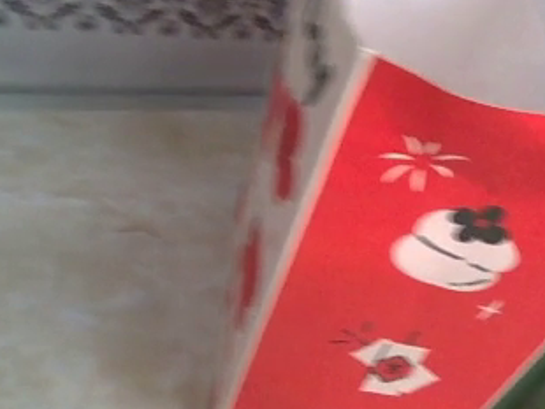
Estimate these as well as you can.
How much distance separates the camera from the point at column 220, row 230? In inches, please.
18.7
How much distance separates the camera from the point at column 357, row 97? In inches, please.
7.1
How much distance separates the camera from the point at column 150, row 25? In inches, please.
21.1
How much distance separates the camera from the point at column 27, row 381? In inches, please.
14.5
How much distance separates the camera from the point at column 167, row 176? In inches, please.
19.5
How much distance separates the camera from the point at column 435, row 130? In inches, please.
7.3
